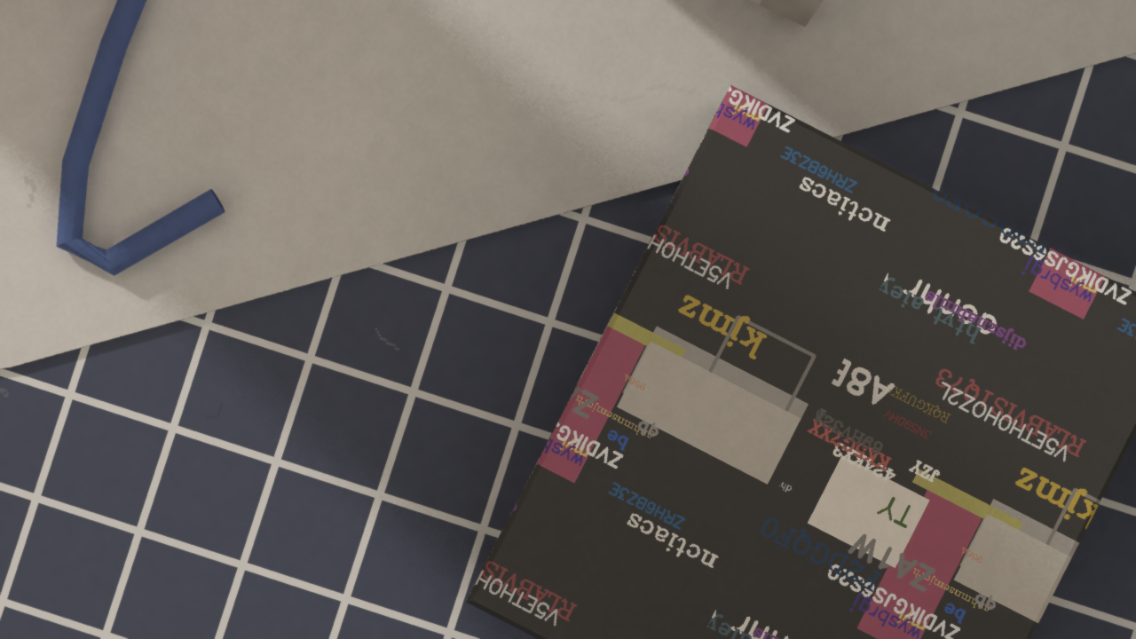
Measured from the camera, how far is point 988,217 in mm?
360

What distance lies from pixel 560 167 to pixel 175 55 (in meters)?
0.07

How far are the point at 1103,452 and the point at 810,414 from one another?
0.04 m

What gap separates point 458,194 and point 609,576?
2.78 inches

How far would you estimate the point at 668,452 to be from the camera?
35.9 cm

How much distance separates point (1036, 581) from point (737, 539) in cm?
4.6

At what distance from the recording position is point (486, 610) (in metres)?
0.36

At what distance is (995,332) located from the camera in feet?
1.18

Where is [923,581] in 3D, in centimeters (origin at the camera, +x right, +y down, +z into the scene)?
(5.4, 4.0, 35.9)

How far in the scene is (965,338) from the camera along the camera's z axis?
0.36m

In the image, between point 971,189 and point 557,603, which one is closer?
point 557,603

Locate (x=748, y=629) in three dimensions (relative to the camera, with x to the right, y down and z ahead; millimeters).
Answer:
(28, 47, 359)

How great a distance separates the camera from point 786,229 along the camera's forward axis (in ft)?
1.18

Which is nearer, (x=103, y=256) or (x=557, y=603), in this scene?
(x=557, y=603)

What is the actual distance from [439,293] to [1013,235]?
9.4 centimetres

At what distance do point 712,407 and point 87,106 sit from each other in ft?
0.38

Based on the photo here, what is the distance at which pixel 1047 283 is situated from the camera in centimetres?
35.9

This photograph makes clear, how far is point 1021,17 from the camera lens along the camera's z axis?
38.8 cm

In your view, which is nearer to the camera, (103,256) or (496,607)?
(496,607)

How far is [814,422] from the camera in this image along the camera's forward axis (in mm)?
359

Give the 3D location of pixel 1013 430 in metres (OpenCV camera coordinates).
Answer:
(0.068, 0.017, 0.359)
